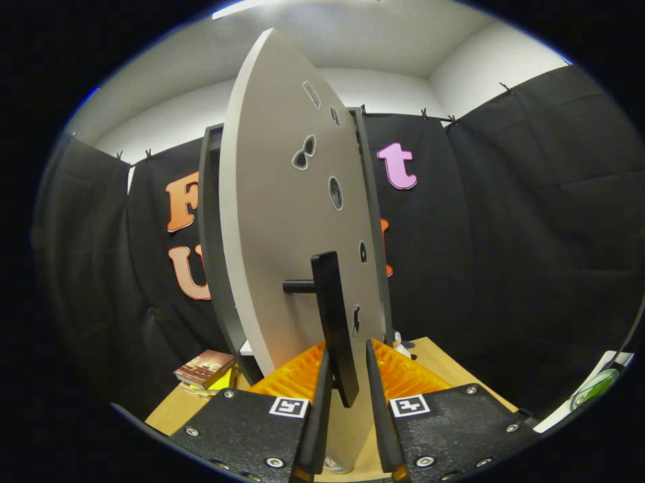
### The spot at pixel 472,312 and the spot at pixel 514,201: which of them is farther from the lens?
the spot at pixel 472,312

### The spot at pixel 526,294 and the spot at pixel 192,270: which of them is farther from the lens?
the spot at pixel 192,270

### The spot at pixel 419,143 and the spot at pixel 512,278: which of them is farther from the lens?
the spot at pixel 419,143

### Tell me the distance from the viewpoint to the spot at pixel 411,240. Write numbers in words.
ninety centimetres

### What's the spatial distance between the spot at pixel 472,312 and the spot at pixel 512,278? Write numbers in words.
thirty-two centimetres

### Can you estimate how far the spot at pixel 526,294 is from the spot at pixel 514,201? Write numbers in words.
forty-seven centimetres

